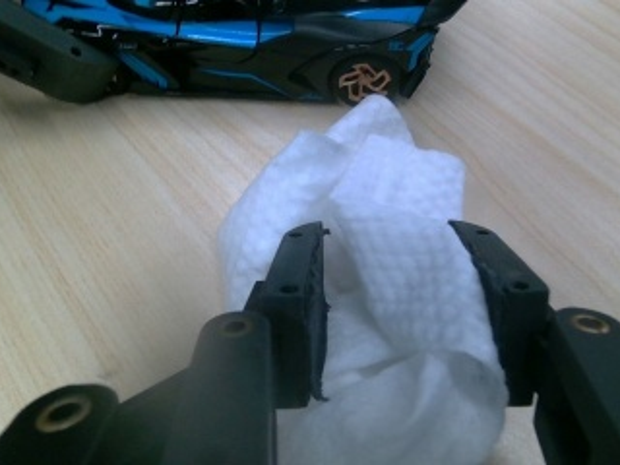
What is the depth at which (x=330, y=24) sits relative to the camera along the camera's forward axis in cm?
12.4

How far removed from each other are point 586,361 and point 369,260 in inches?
1.66

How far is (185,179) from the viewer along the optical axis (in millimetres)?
135

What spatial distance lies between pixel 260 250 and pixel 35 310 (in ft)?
0.226

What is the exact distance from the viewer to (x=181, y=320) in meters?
0.115

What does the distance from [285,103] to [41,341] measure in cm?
10.0

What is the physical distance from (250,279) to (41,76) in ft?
0.323

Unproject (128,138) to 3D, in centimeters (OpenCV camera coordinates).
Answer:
(-5.9, -3.1, 14.4)

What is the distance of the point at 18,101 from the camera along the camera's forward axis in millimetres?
155

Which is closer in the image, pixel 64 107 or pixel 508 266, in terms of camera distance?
pixel 508 266

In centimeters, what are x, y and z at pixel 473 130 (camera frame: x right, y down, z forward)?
(5.5, -3.4, 13.7)

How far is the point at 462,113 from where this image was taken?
141 millimetres

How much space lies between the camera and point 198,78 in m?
0.140

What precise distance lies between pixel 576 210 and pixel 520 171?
0.020 meters

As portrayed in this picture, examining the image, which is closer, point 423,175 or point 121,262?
point 423,175

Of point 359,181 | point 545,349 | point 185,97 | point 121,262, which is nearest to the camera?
point 545,349

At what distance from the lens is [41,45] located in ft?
0.411

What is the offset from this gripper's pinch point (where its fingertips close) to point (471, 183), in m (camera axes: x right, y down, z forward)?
(0.032, -0.022, 0.017)

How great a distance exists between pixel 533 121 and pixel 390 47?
5.8 cm

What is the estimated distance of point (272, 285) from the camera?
0.238 feet

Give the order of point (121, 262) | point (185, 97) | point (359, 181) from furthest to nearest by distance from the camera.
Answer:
1. point (185, 97)
2. point (121, 262)
3. point (359, 181)

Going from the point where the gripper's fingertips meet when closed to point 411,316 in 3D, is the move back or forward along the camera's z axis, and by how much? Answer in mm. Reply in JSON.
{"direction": "back", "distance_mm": 32}

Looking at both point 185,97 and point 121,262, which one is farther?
point 185,97

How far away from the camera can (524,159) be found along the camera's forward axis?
131mm

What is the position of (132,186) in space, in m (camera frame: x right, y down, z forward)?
(-0.054, -0.014, 0.135)

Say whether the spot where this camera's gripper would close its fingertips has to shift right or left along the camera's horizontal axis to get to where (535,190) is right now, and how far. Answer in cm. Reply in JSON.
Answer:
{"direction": "right", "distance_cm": 5.1}

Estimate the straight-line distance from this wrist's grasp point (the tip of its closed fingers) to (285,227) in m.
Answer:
0.029
